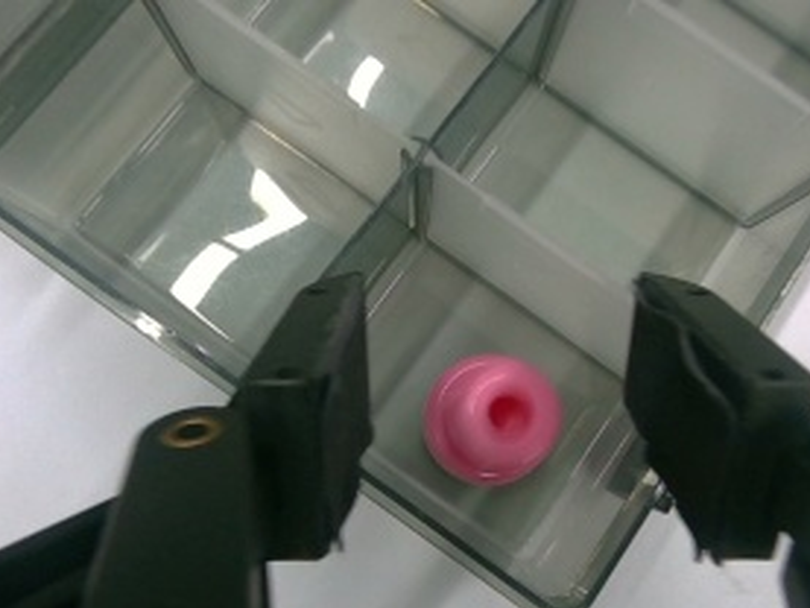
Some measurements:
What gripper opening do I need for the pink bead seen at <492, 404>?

About 2.6 cm

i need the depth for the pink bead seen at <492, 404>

About 12.1 cm

